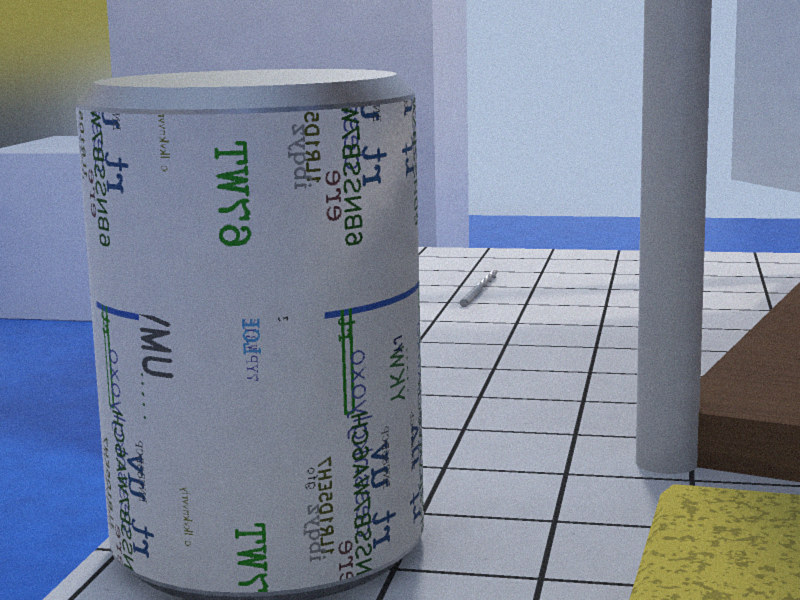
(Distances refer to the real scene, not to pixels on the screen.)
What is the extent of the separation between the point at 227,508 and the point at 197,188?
6.7 cm

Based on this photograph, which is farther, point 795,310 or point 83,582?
point 795,310

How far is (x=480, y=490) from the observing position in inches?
13.49

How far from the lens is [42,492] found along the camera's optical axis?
7.172ft

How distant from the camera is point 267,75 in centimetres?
29.2

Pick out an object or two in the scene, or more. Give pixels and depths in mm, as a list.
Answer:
- can (256, 326): 262 mm

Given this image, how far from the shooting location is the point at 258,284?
26.0 centimetres

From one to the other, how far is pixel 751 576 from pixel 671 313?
14.2 centimetres

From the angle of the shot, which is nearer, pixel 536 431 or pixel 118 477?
pixel 118 477

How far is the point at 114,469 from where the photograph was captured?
28.6 cm

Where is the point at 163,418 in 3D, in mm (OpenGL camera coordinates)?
(-49, -25, -270)

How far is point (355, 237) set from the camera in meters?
0.267

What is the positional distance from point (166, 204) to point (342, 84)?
0.043 m

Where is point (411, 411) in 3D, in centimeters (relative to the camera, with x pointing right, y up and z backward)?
(0.3, -2.5, -29.1)

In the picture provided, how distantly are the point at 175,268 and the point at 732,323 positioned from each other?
30.5 cm

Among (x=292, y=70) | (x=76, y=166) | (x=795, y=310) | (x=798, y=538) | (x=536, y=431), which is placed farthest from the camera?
(x=76, y=166)

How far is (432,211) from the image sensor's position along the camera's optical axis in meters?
2.073

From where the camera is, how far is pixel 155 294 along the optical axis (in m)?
0.265
